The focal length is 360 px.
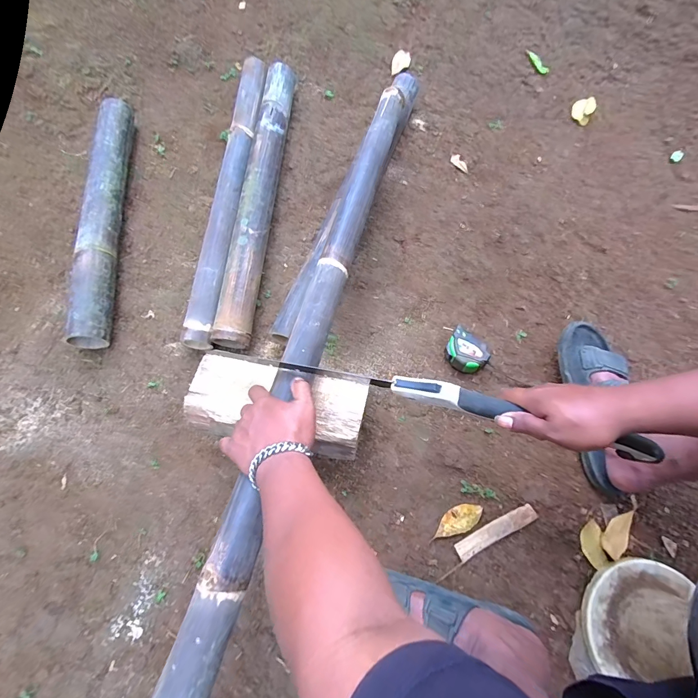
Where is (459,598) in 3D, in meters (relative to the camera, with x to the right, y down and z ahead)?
(0.159, 0.357, 0.518)

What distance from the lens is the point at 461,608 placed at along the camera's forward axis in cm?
49.5

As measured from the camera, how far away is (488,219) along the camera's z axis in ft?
2.642

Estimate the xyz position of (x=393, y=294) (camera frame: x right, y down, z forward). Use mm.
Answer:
(91, -112, 746)

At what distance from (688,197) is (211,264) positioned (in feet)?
3.507

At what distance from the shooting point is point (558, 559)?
1.901ft

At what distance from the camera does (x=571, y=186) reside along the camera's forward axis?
84.2cm

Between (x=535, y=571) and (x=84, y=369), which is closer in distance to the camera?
(x=535, y=571)

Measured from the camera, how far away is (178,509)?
0.613m

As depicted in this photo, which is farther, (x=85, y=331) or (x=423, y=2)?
(x=423, y=2)

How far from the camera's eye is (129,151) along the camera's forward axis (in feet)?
2.755

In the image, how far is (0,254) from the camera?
77.2 cm

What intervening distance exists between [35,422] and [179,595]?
411 mm

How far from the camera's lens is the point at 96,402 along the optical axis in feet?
2.230

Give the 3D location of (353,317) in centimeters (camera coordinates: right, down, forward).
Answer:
(0.8, -6.4, 72.7)

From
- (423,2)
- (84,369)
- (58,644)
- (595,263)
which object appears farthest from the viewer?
(423,2)

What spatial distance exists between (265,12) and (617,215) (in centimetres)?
106.9

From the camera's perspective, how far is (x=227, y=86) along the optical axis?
939 mm

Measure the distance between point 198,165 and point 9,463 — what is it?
0.714 m

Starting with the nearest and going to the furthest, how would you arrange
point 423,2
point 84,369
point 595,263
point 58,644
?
point 58,644
point 84,369
point 595,263
point 423,2

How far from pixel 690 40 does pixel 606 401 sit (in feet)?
4.146

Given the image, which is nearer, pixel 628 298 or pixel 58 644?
pixel 58 644

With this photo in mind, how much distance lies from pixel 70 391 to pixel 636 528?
1.029 metres
